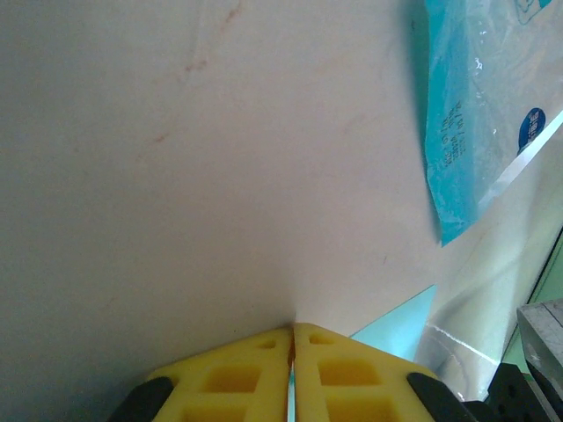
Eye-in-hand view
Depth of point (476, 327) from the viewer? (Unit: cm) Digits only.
23.6
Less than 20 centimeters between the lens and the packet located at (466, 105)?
Yep
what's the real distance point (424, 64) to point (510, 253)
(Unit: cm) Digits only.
18.9
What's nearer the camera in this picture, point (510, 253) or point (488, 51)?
point (488, 51)
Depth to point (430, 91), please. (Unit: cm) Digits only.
9.1
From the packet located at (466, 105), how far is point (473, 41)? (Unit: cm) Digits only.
1.8
